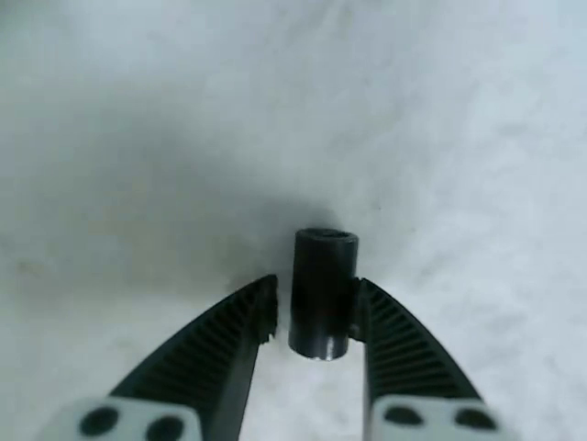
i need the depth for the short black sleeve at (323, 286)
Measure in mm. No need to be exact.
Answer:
118 mm
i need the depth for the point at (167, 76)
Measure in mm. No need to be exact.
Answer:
129 mm
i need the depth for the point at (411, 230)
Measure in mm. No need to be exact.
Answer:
148 mm
